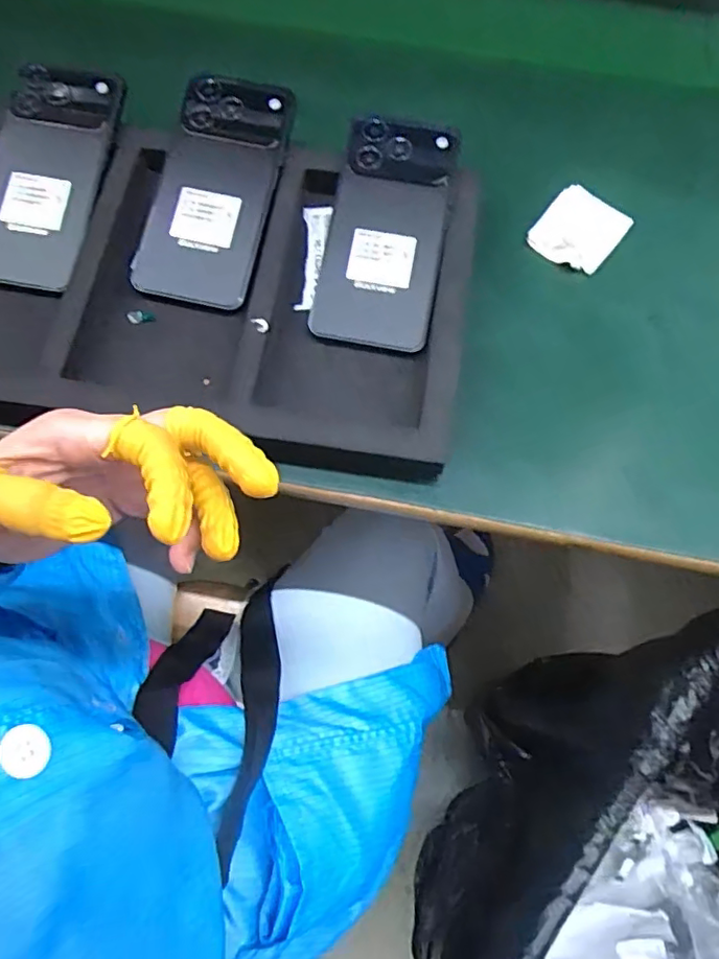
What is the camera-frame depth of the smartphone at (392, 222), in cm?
40.5
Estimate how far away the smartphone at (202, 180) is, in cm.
41.5
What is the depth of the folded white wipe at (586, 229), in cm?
43.6
